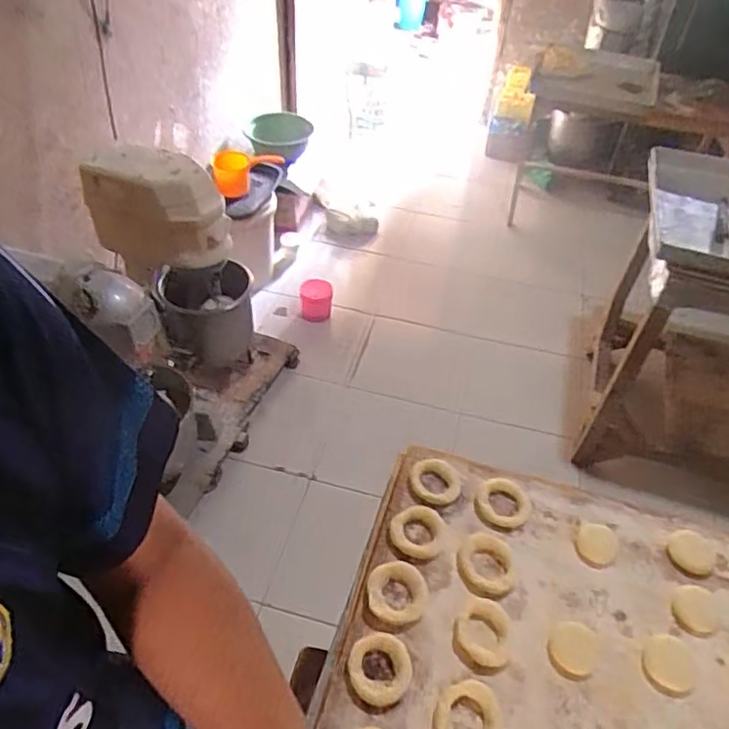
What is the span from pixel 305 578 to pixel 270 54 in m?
1.871

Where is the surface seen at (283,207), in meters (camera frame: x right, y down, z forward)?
(-0.313, -0.607, 2.378)

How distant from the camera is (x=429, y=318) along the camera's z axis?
2793 mm

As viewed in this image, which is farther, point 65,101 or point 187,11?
point 187,11

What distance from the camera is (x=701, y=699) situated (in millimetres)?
598

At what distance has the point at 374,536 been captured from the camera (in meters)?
0.710

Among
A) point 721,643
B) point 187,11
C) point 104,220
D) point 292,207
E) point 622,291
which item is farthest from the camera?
point 292,207

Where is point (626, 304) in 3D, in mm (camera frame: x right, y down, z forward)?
(924, -212, 2154)

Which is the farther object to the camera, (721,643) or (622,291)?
(622,291)

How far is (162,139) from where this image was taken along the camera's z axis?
2.021 m

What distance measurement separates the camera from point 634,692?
59.9 centimetres

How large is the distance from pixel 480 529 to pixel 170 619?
0.395 m

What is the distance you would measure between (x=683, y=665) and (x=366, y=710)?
325 millimetres

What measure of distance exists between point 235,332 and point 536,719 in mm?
1417

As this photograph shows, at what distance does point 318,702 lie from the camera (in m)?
0.603

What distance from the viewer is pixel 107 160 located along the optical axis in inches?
57.43

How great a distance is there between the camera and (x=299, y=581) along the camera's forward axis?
5.840 feet

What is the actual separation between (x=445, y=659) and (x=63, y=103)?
151.2 centimetres

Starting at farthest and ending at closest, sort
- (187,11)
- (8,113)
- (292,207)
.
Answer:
1. (292,207)
2. (187,11)
3. (8,113)

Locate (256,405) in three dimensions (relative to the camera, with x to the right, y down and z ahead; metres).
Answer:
(-0.352, 0.132, 2.001)

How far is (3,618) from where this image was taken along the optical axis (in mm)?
262

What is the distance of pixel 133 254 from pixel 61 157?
280mm

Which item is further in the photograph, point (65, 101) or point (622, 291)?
point (622, 291)
